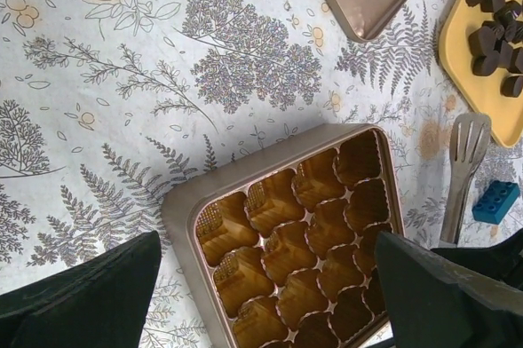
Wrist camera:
In the wrist camera image, which vertical direction is the blue toy brick at [501, 194] from the chocolate at [511, 88]? Reply with down or up.
down

Move the blue toy brick at [501, 194], not the camera: which way, horizontally, gets it centred in the image?
left

